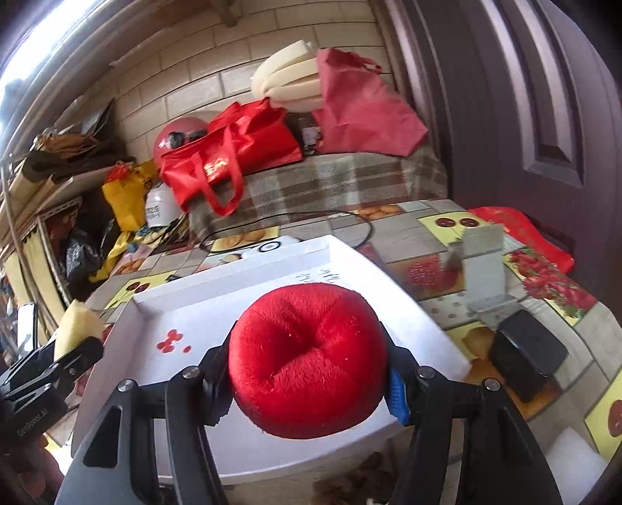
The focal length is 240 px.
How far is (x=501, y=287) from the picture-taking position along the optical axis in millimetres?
193

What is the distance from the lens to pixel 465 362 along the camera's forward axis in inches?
4.40

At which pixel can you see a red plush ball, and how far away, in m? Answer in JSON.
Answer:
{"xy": [306, 359], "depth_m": 0.080}

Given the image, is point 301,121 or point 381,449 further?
point 301,121

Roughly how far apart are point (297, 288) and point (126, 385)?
0.081m

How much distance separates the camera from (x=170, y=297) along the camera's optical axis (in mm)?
286

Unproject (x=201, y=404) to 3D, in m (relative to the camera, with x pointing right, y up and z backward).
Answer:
(-0.035, -0.047, -0.064)

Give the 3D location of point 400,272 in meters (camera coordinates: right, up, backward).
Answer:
(0.115, -0.011, -0.283)

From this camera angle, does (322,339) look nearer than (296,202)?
Yes

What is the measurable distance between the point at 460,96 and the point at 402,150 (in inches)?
10.53

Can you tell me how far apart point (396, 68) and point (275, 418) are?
89.4 cm

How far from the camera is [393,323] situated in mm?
196

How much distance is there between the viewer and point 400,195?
1.787 ft

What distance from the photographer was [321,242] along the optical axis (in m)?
0.314

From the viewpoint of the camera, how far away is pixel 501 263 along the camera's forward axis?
0.633 feet

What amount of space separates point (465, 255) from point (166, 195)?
2.708ft

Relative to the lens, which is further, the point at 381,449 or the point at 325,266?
the point at 325,266

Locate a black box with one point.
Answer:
(528,354)

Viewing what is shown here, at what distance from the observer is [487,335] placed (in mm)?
167
